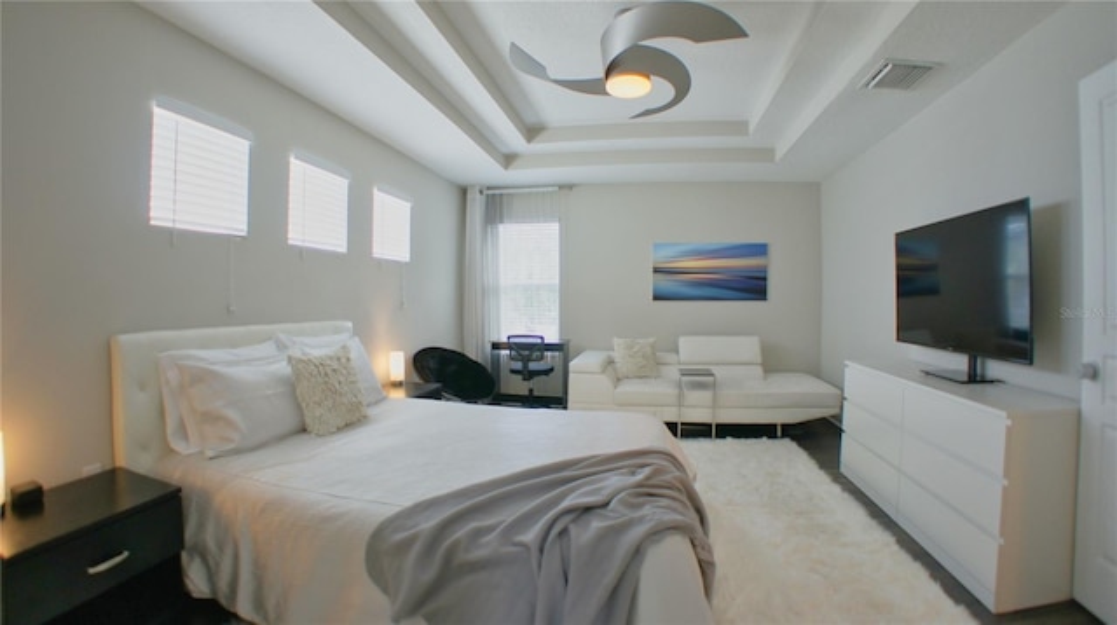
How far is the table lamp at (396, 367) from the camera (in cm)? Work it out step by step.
Edges: (397, 350), (397, 385)
Actual size ≈ 30.9 cm
Apparent size = 385 - 350 = 35 px
Focal length ≈ 410 px
Depth = focal length · actual size / apparent size = 410 · 30.9 / 35 = 362.0 cm
